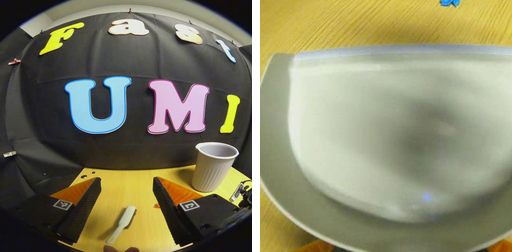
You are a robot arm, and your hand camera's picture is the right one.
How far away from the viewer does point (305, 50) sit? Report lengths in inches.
8.9in
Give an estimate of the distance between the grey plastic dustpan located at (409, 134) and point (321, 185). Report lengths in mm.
71mm
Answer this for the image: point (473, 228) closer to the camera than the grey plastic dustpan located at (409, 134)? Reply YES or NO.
YES
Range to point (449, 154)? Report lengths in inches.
6.5in
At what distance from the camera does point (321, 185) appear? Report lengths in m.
0.164m
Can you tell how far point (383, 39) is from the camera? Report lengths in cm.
21.9cm
